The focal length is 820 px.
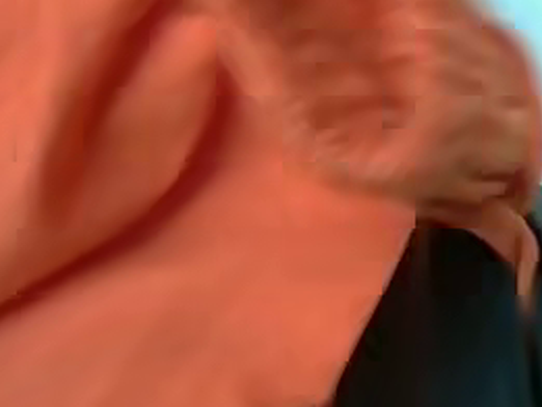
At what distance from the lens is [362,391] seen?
0.219 ft

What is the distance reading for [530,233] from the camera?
0.227ft

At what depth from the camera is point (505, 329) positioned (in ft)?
0.216

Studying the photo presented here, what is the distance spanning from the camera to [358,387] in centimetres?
6.7

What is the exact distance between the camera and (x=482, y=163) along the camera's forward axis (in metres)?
0.072

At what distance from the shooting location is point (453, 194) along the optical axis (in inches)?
2.87
